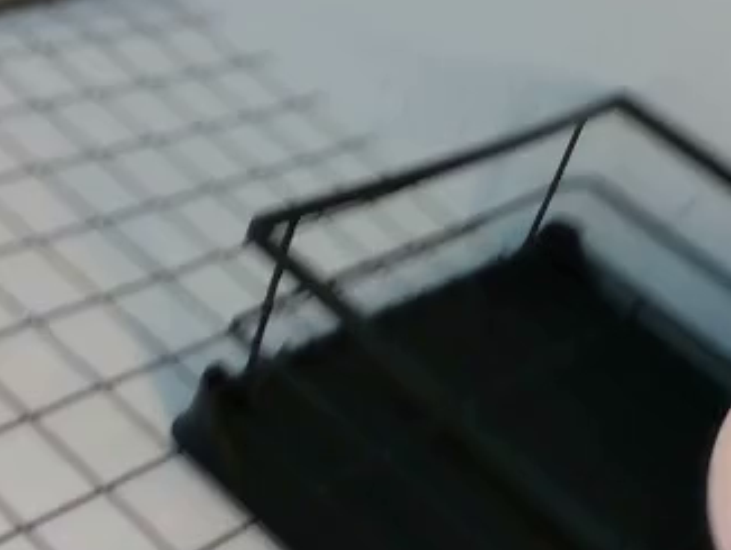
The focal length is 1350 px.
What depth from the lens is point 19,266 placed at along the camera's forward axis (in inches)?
24.88

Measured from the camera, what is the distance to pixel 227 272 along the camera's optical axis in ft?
2.199

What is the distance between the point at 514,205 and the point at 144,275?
0.243m

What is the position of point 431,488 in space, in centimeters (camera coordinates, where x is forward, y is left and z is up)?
(57.0, -2.8, -9.1)

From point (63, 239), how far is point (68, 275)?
0.026 metres

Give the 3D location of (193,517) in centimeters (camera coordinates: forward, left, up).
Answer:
(54.5, 6.9, -9.8)

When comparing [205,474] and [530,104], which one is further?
[530,104]

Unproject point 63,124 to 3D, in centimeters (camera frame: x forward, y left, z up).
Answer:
(72.3, 15.6, 7.7)

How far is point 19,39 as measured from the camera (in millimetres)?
767

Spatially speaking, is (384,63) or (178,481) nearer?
(178,481)

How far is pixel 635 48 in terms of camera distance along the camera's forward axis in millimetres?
718

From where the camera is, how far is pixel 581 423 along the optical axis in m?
0.648

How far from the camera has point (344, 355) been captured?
2.020ft

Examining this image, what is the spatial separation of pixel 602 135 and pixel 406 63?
134mm

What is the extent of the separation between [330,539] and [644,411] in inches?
8.08

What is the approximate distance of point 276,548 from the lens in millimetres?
542

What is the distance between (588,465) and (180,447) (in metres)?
0.192

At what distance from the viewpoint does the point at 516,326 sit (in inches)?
27.09

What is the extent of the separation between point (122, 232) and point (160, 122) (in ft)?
0.328

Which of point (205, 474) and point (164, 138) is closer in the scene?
point (205, 474)

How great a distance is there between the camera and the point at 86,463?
55.4 centimetres
